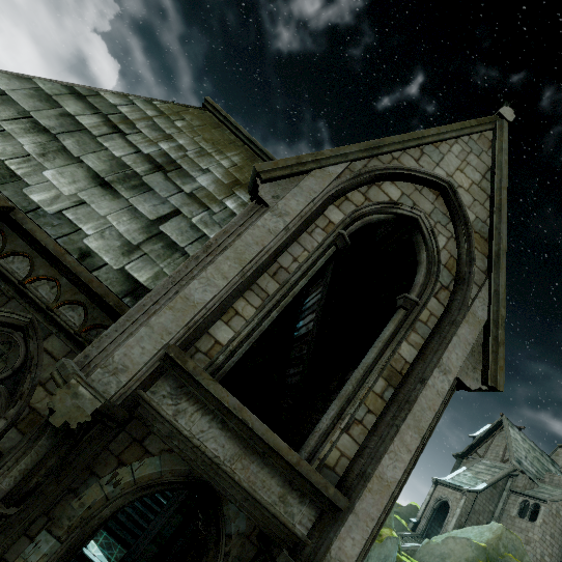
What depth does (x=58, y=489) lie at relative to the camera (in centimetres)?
452

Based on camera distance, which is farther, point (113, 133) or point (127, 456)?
point (113, 133)

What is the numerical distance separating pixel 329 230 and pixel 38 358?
500cm

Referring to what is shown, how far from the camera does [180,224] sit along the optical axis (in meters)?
6.97

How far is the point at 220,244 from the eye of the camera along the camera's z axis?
17.0 feet

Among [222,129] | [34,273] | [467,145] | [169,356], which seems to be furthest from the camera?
[222,129]

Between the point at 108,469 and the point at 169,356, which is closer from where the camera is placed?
the point at 169,356

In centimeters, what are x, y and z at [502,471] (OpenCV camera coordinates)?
(2193, 1883, 3138)

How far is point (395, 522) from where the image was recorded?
1217 inches

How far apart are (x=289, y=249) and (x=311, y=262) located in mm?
436

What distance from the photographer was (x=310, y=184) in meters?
5.75

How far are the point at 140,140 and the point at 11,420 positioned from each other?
6128 millimetres

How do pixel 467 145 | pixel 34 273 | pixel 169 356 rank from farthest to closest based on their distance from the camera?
pixel 467 145, pixel 34 273, pixel 169 356

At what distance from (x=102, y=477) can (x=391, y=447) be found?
13.9ft

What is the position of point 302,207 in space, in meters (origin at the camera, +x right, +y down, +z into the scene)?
(0.36, -1.20, 5.55)

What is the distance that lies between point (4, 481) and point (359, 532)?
446cm

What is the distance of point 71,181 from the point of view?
6.24 meters

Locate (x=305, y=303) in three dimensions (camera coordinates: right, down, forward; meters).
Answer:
(1.03, 0.94, 13.61)

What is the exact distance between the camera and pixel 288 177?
5756 mm

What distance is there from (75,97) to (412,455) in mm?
9648

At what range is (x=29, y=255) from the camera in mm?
5144

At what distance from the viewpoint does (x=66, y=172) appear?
6318mm

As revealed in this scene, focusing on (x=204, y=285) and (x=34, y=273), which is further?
(x=34, y=273)
